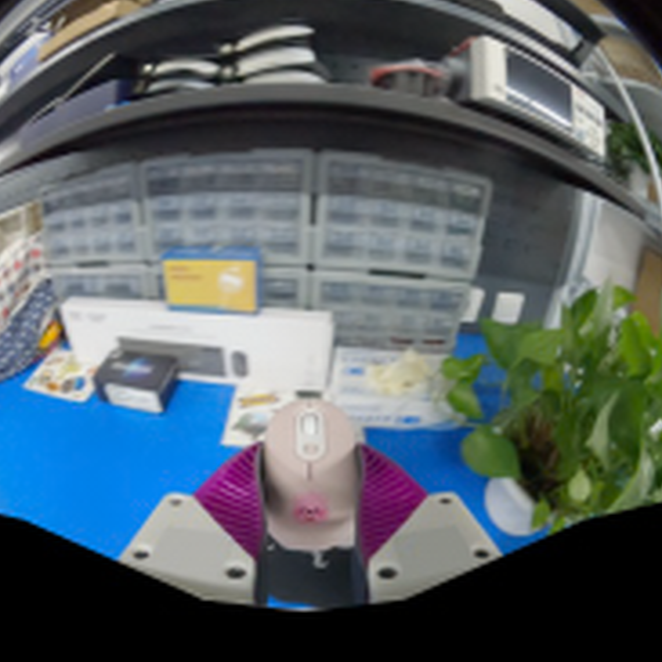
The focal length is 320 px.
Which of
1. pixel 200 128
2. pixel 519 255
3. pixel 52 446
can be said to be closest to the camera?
pixel 52 446

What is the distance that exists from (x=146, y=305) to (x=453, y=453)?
572 millimetres

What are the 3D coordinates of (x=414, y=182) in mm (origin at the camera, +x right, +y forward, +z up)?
(130, 433, 224)

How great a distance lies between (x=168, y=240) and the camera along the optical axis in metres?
0.474

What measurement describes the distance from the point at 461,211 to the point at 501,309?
38.4 centimetres

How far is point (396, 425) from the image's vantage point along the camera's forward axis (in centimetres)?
48.7

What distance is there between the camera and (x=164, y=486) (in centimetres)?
34.7

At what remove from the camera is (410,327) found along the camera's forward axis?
575 millimetres

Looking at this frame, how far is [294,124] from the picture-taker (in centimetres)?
51.9

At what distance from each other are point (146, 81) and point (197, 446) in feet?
1.862

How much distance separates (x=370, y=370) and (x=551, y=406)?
27.9 centimetres

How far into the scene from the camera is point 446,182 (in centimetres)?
43.1

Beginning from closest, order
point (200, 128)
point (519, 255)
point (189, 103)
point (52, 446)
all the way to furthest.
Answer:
1. point (189, 103)
2. point (52, 446)
3. point (200, 128)
4. point (519, 255)

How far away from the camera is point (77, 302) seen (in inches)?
18.83

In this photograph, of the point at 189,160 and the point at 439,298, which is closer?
the point at 189,160

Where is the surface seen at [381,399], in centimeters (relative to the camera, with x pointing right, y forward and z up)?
(7.6, 45.6, -10.1)

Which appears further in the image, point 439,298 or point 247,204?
point 439,298

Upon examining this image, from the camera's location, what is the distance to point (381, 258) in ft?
1.651

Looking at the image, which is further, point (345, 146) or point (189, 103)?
point (345, 146)

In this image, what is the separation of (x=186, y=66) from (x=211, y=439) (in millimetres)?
567

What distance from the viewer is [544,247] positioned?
2.134 feet

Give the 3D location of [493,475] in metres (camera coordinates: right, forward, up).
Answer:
(0.171, 0.269, -0.148)

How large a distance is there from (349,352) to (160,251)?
375mm
